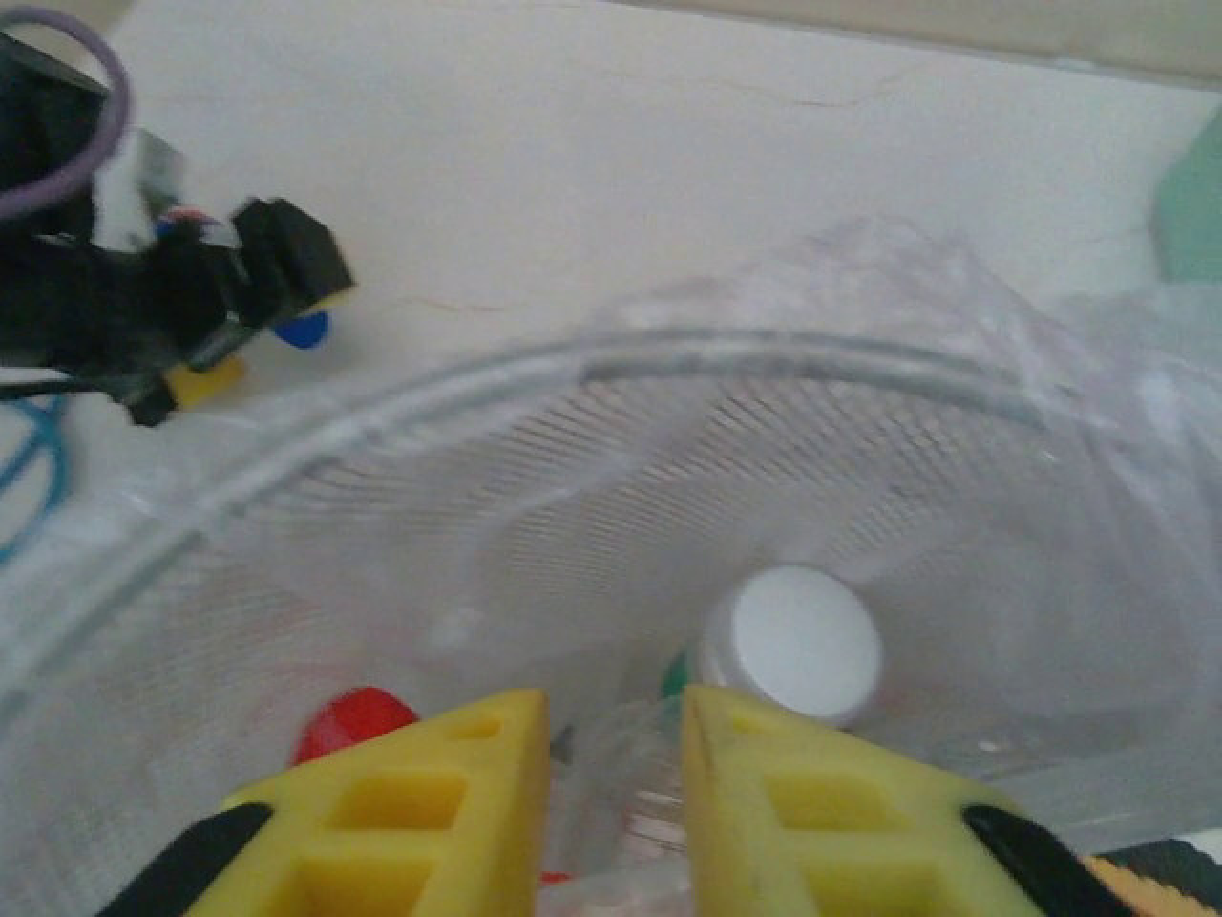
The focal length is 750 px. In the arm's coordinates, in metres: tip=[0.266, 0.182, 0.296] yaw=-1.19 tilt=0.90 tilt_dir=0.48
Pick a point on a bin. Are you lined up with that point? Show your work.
Bin: pixel (575, 365)
Spot straight below the gripper: (690, 780)
Offset right in the image ≈ -0.006 m
Offset up in the image ≈ 0.052 m
Image right, in the arm's axes = (cos(yaw), sin(yaw)) = (cos(-1.19), sin(-1.19)) = (0.372, -0.928)
Image up, in the arm's axes = (-sin(yaw), cos(yaw)) = (0.928, 0.372)
Move = offset right · image right + offset up · image up = -0.006 · (0.372, -0.928) + 0.052 · (0.928, 0.372) = (0.046, 0.025) m
New position = tip + move = (0.266, 0.182) + (0.046, 0.025) = (0.312, 0.207) m
Length of the move = √(0.046² + 0.025²) = 0.052 m
Lined up (within 0.02 m)? 0.052 ≥ 0.02, so no
